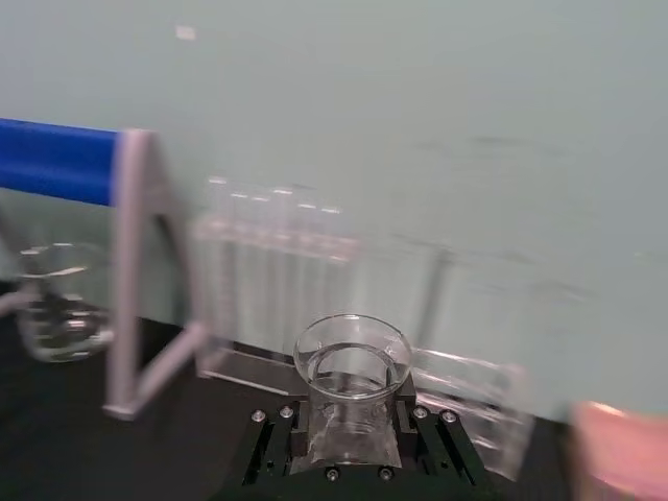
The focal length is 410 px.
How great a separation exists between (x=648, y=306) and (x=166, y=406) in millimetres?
475

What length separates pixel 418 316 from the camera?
0.442 m

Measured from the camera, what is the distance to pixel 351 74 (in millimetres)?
372

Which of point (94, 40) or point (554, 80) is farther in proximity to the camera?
point (94, 40)

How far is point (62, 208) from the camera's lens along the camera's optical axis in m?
0.543

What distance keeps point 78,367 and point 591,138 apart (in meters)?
0.565

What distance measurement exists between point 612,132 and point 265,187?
0.319 m

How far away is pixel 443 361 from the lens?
1.450 ft

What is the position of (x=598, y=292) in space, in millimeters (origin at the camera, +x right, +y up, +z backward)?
(249, -39, -379)

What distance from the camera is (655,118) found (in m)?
0.318

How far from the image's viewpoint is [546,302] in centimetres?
39.6

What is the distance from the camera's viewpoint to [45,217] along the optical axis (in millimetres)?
558

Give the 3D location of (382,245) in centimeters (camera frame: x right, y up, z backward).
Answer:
(5.3, 0.5, -42.4)

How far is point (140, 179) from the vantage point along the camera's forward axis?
1.196ft

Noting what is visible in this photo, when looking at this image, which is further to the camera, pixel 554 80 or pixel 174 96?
pixel 174 96

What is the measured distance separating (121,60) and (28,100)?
153mm

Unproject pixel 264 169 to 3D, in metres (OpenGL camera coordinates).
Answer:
(-0.071, 0.086, -0.434)

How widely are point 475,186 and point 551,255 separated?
0.096m

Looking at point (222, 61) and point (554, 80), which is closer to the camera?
point (554, 80)

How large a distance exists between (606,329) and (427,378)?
18.1 centimetres

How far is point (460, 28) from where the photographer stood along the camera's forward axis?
1.095 ft
